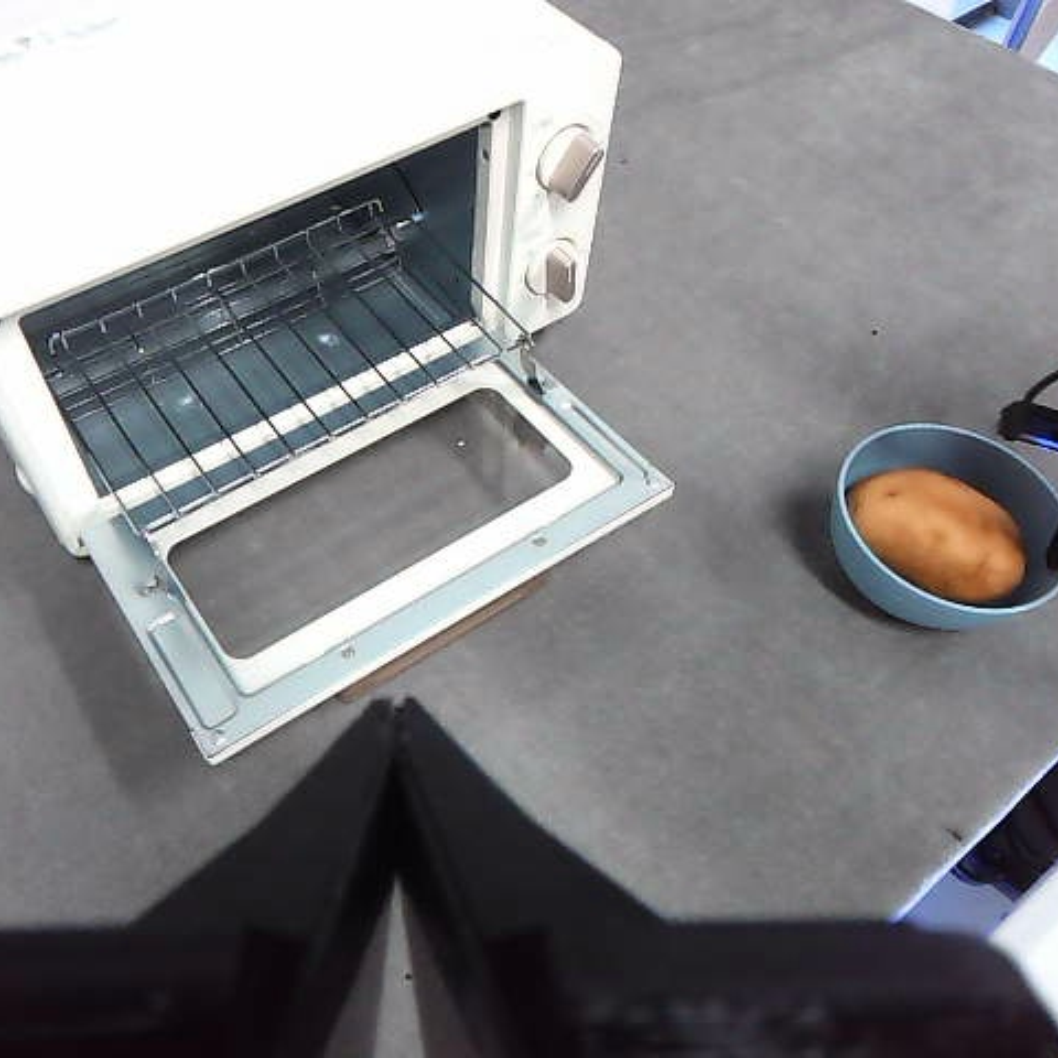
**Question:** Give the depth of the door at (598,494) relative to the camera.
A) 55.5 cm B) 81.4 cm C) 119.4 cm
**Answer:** A)

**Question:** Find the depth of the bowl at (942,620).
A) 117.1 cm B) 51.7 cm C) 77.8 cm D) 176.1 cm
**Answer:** B)

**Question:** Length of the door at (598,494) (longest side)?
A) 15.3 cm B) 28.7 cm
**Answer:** B)

